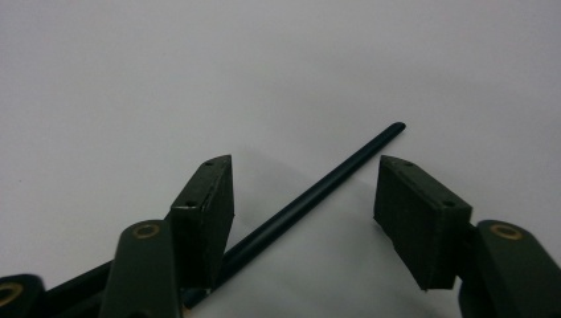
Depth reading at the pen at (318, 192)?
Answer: 11.5 cm
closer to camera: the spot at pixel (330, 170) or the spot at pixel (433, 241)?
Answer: The spot at pixel (433, 241)
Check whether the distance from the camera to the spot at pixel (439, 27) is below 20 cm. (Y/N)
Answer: Y
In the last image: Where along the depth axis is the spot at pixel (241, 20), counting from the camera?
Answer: 15.9 cm
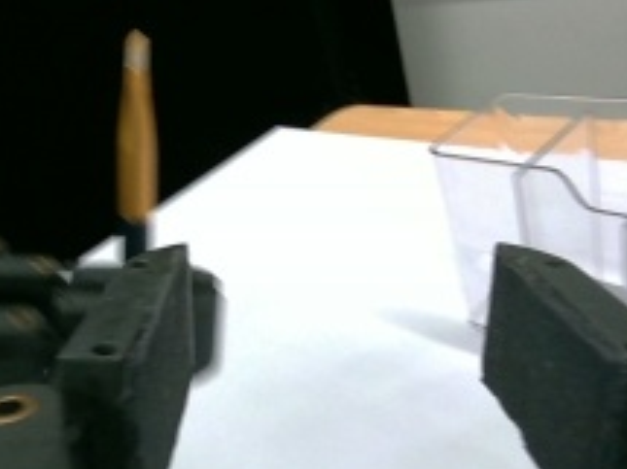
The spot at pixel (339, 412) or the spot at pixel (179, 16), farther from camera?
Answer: The spot at pixel (179, 16)
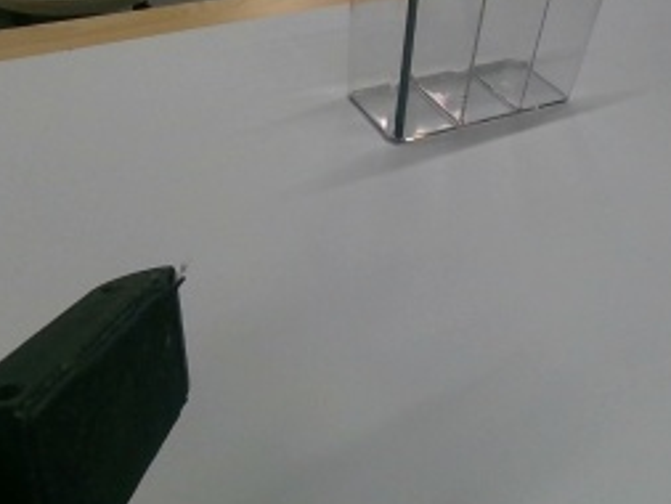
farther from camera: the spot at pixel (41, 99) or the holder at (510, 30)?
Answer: The spot at pixel (41, 99)
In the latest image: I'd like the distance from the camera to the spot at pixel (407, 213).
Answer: 26.4 cm
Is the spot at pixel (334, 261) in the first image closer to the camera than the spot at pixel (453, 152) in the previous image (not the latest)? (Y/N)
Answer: Y
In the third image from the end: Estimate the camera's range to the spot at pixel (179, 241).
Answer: 6.6 cm
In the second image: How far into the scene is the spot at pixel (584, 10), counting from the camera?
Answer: 139.1 cm
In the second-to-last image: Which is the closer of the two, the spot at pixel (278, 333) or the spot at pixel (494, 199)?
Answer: The spot at pixel (494, 199)
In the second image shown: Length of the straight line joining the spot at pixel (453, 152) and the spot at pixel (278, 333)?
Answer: 15.3 cm
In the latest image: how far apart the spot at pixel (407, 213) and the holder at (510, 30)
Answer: 11.0 cm
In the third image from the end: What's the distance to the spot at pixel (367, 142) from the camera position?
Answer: 12.5 cm
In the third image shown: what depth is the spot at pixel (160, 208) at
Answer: 26.4 cm
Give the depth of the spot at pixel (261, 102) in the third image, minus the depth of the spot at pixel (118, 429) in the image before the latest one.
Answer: 25.9 cm
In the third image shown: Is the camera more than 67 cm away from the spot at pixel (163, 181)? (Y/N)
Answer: N
